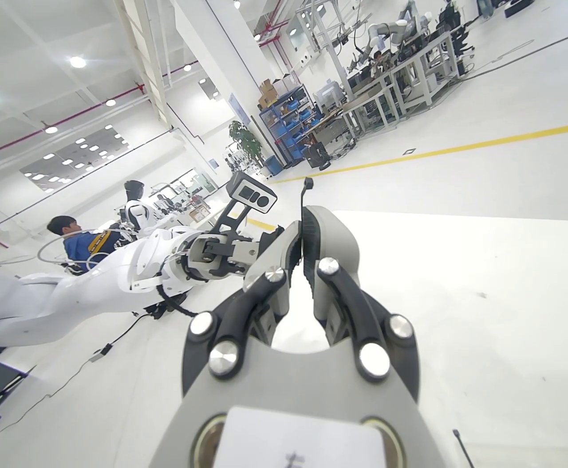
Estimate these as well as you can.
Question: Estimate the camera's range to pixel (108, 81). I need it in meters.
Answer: ~5.35 m

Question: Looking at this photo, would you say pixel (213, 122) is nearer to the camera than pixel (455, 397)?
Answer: no

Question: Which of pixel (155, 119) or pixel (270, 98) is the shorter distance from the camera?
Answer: pixel (270, 98)

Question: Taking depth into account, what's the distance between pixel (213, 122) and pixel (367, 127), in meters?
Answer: ~5.10 m

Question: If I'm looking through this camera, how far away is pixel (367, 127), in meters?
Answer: ~3.93 m

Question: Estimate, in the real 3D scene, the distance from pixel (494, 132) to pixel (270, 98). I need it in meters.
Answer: ~4.10 m

